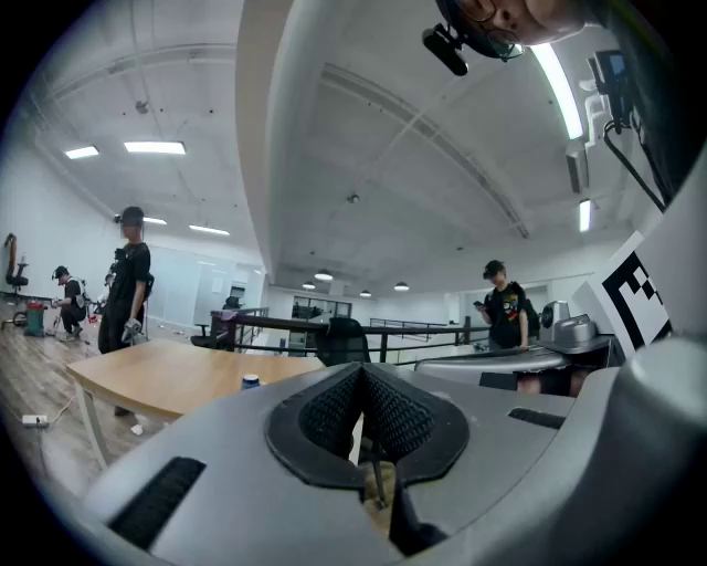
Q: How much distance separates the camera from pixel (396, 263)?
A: roughly 566.8 centimetres
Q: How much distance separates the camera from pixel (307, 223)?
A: roughly 413.4 centimetres
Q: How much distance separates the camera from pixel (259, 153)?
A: roughly 100.2 centimetres
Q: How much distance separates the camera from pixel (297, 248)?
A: roughly 531.7 centimetres
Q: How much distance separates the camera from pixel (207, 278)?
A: roughly 438.9 centimetres
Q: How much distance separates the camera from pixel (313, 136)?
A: roughly 202.7 centimetres
